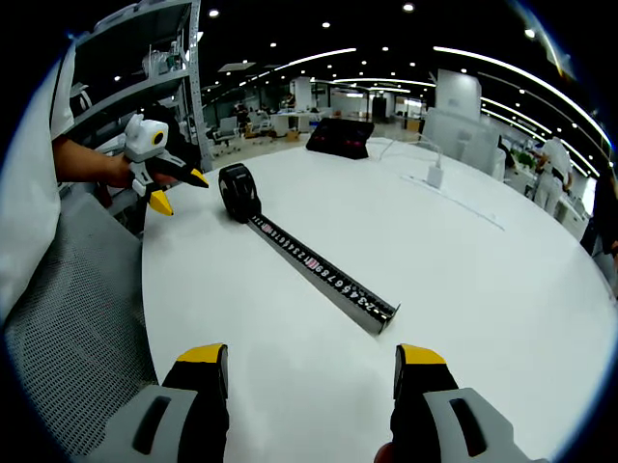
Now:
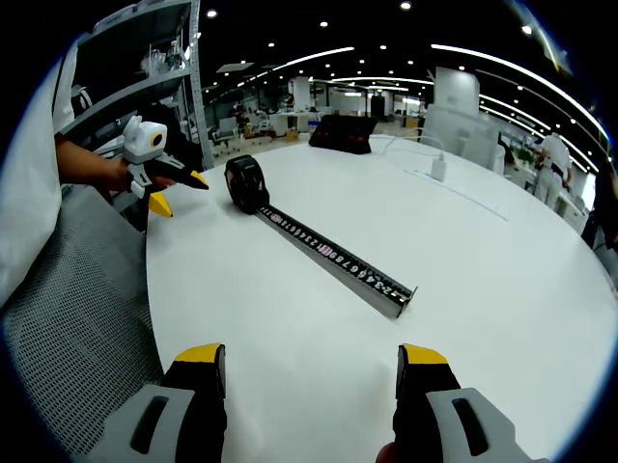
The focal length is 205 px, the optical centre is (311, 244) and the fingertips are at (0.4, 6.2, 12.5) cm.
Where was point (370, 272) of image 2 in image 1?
[354, 287]
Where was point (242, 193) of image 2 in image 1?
[234, 202]
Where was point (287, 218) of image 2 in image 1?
[277, 229]
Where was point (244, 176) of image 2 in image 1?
[236, 185]
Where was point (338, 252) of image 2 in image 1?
[324, 265]
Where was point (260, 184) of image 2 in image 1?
[252, 193]
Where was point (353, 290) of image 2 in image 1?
[337, 305]
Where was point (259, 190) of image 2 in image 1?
[251, 199]
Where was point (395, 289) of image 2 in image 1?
[378, 306]
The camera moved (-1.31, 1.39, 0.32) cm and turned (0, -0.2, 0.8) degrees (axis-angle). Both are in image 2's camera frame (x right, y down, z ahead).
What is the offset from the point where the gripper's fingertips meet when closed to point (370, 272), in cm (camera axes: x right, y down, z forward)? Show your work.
Match in image 1: (354, 287)
Lens distortion: small
Without the rotation = (354, 287) rotated by (0, 0.2, -0.8) degrees = (355, 286)
Disparity in x = 355 − 370 = -15 px
Pixels from centre = 355 − 311 = 44 px
Depth = (focal length × move right − pixels from centre × move ahead) / disparity = (205 × (-1.31) − 44 × 0.32) / (-15) = (-268.55 − 14.08) / (-15) = -282.63 / (-15) = 18.8 cm
Right of the camera ≈ 5.6 cm
Down from the camera ≈ 2.7 cm
Offset = (right, down, depth) − fingertips = (5.6, 2.7, 18.8) − (0.4, 6.2, 12.5) = (5.2, -3.5, 6.3) cm
Between the fingers? no
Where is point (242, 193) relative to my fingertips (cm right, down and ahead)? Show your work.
Match in image 1: (234, 202)
Lens distortion: small
Without the rotation = (234, 202) rotated by (0, 0.2, -0.8) degrees = (234, 203)
Disparity in y = 203 − 193 = 10 px
Pixels from centre = 203 − 244 = -41 px
Depth = (focal length × move down − pixels from centre × move ahead) / disparity = (205 × 1.39 − (-41) × 0.32) / 10 = (284.95 − (-13.12)) / 10 = 298.07 / 10 = 29.8 cm
Right of the camera ≈ -10.6 cm
Down from the camera ≈ -8.0 cm
Offset = (right, down, depth) − fingertips = (-10.6, -8.0, 29.8) − (0.4, 6.2, 12.5) = (-11.0, -14.2, 17.3) cm
Between the fingers? no
